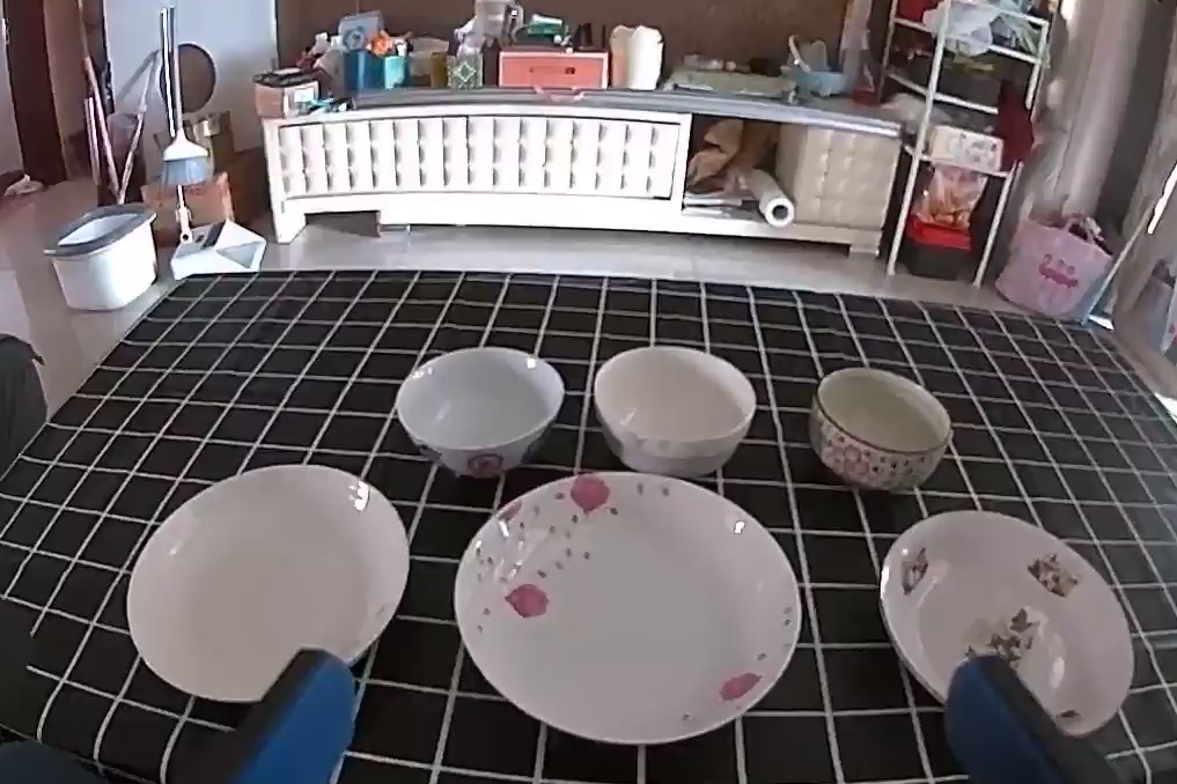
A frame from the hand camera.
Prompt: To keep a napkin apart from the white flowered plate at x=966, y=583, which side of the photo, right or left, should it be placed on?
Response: Left

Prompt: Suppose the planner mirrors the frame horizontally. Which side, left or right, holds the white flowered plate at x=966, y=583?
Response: Left

